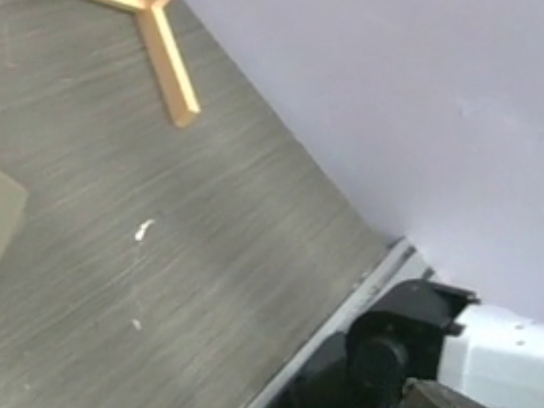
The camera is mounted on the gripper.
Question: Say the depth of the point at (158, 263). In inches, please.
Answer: 26.1 in

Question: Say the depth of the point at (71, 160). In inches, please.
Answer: 26.1 in

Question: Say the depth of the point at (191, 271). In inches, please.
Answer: 27.0 in

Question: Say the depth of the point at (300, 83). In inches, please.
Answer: 36.3 in

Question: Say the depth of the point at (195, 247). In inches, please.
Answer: 27.7 in

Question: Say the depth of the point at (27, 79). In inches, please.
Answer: 26.8 in

